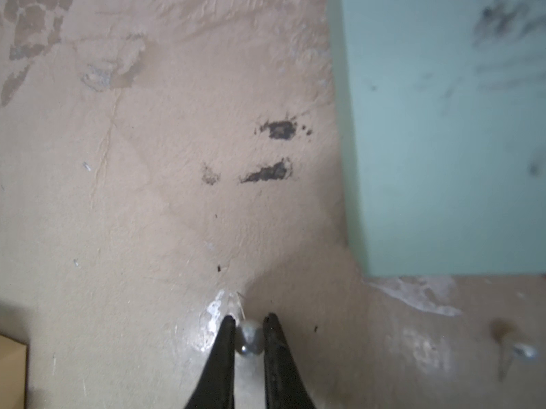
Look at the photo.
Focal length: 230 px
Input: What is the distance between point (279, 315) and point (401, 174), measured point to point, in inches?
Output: 3
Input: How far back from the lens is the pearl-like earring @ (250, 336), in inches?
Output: 4
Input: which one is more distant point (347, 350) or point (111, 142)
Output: point (111, 142)
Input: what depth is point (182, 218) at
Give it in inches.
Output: 4
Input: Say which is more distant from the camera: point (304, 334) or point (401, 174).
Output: point (304, 334)
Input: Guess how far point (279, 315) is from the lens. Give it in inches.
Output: 4
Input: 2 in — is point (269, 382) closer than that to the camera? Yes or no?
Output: no
